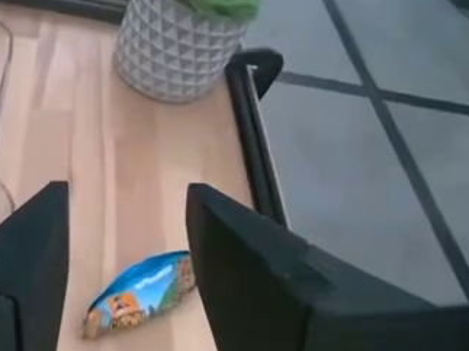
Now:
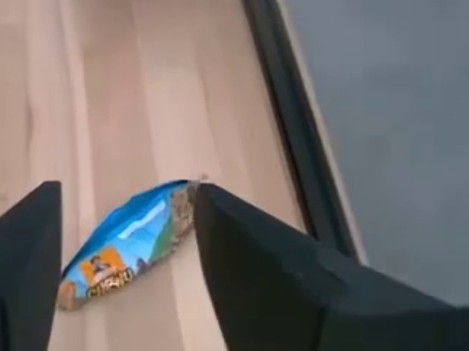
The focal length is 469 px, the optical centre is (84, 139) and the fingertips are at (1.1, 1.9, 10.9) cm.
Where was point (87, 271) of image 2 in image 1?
[112, 306]
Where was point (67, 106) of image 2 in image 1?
[100, 180]
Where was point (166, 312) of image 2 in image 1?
out of view
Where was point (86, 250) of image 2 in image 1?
[110, 291]
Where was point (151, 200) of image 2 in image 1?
[162, 263]
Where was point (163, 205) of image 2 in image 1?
[170, 268]
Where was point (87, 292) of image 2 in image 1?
[110, 322]
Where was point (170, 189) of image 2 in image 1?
[177, 256]
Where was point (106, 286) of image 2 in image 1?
[124, 321]
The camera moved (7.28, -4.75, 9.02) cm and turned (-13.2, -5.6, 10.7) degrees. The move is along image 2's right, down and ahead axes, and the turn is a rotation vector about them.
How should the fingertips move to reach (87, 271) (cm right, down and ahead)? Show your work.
Match in image 1: (112, 306)
Lens distortion: small
With the camera's turn undone = (112, 306) rotated by (13.2, 5.6, -10.7) degrees = (175, 182)
Shift in y = 182 - 271 = -89 px
Pixels from centre = 182 - 139 = 43 px
Depth = (focal length * move down - pixels from centre * move ahead) / shift = (469 * (-4.75) - 43 * 9.02) / (-89) = (-2227.75 - 387.86) / (-89) = -2615.61 / (-89) = 29.4 cm
Right of the camera = (x - centre x) * depth / focal length = (87 - 84) * 29.4 / 469 = 0.2 cm
Down from the camera = (y - centre y) * depth / focal length = (271 - 139) * 29.4 / 469 = 8.3 cm
Offset = (right, down, depth) - fingertips = (0.2, 8.3, 29.4) - (1.1, 1.9, 10.9) = (-0.9, 6.4, 18.5) cm
Between the fingers? no
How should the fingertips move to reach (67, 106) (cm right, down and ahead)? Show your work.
Match in image 1: (100, 180)
Lens distortion: small
With the camera's turn undone = (100, 180) rotated by (13.2, 5.6, -10.7) degrees = (144, 64)
Shift in x = 144 - 67 = 77 px
Pixels from centre = 144 - 84 = 60 px
Depth = (focal length * move right - pixels from centre * move ahead) / shift = (469 * 7.28 - 60 * 9.02) / 77 = (3414.32 - 541.2) / 77 = 2873.12 / 77 = 37.3 cm
Right of the camera = (x - centre x) * depth / focal length = (67 - 84) * 37.3 / 469 = -1.4 cm
Down from the camera = (y - centre y) * depth / focal length = (106 - 139) * 37.3 / 469 = -2.6 cm
Offset = (right, down, depth) - fingertips = (-1.4, -2.6, 37.3) - (1.1, 1.9, 10.9) = (-2.5, -4.5, 26.4) cm
Between the fingers? no
